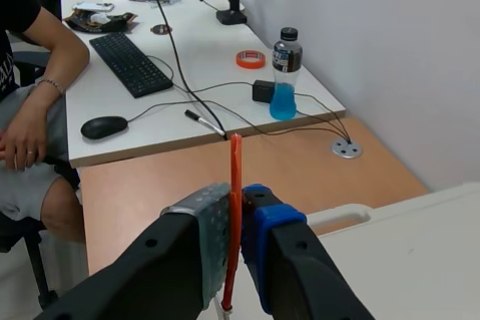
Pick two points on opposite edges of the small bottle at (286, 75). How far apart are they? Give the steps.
Real size ≈ 22.0 cm
Edge pixels: (284, 120), (289, 29)
Size in the image = sqrt((289 - 284)^2 + (120 - 29)^2) = 91 px
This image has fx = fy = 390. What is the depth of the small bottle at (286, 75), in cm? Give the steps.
Depth = focal length * real size / size in the image = 390 * 22.0 / 91 = 94.3 cm
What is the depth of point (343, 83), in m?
1.066
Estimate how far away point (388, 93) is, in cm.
90.8
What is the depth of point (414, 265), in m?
0.441
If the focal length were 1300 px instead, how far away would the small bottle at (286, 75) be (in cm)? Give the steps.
Depth = focal length * real size / size in the image = 1300 * 22.0 / 91 = 314.3 cm
